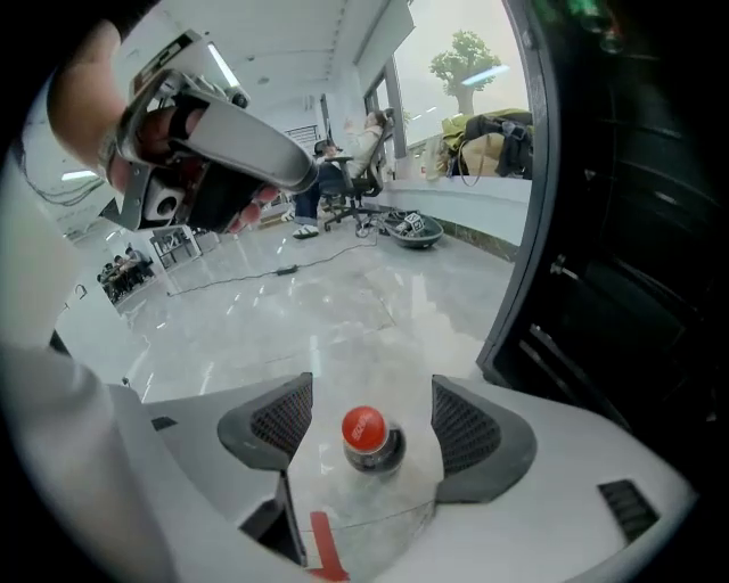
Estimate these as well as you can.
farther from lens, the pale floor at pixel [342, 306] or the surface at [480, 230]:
the surface at [480, 230]
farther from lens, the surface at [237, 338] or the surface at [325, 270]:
the surface at [325, 270]
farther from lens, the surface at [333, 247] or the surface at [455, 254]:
the surface at [333, 247]
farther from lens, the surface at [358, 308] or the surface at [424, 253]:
the surface at [424, 253]
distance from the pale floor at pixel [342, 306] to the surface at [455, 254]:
65.7 cm
